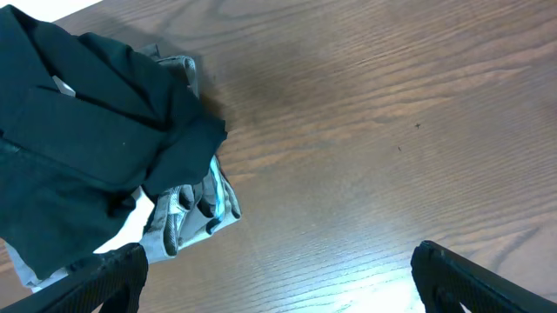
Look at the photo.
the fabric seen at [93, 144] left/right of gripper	left
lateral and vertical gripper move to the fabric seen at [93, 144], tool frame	left by 16.2 centimeters, down by 2.5 centimeters
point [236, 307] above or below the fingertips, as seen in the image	below
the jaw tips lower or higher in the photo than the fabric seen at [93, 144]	lower
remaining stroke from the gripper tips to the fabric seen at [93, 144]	15.2 centimeters
